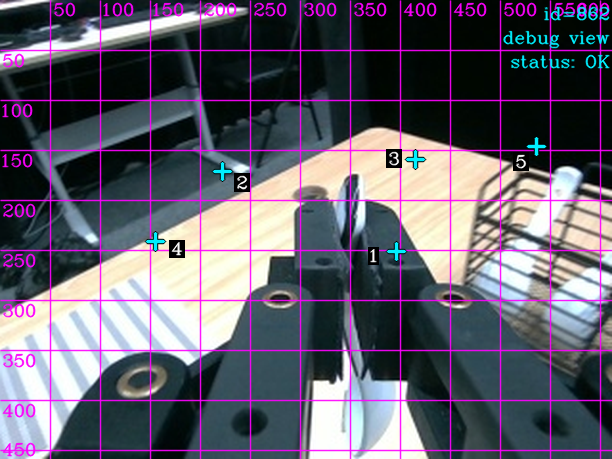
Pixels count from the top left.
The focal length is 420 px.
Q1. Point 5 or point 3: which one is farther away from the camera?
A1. point 5

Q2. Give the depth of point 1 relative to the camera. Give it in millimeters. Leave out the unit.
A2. 86

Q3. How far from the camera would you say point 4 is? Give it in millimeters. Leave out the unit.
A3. 545

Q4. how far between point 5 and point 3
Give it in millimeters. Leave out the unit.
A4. 746

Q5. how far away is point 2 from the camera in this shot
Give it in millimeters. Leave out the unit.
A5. 2178

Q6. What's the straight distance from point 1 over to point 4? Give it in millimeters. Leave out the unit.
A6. 507

